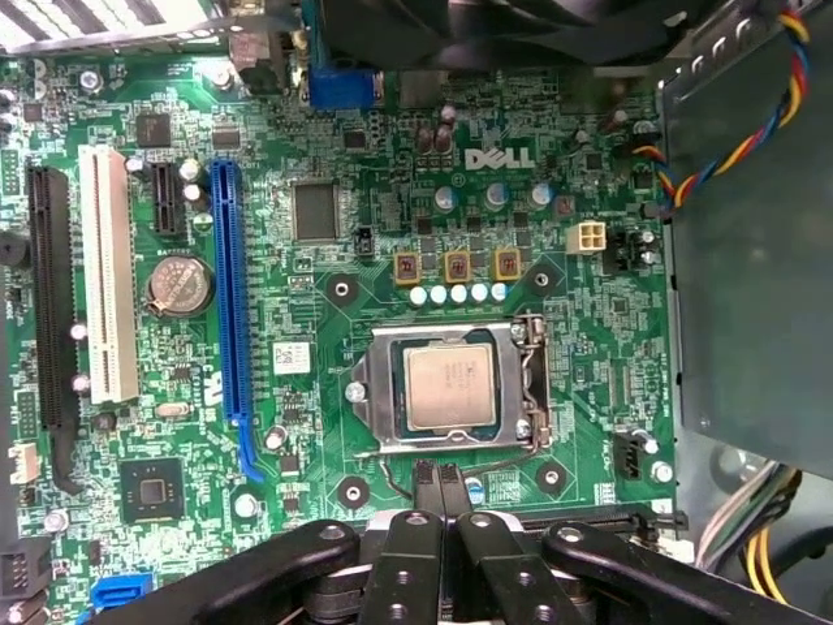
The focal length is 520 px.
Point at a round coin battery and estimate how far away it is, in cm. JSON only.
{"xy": [177, 281], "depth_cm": 18.1}
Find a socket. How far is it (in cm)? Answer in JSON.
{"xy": [449, 386], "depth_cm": 18.7}
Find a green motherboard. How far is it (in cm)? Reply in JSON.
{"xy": [327, 327], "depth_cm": 19.0}
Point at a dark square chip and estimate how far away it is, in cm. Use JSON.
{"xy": [154, 490], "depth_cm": 18.5}
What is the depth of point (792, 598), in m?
0.215
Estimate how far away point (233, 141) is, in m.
0.187
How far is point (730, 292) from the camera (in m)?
0.177
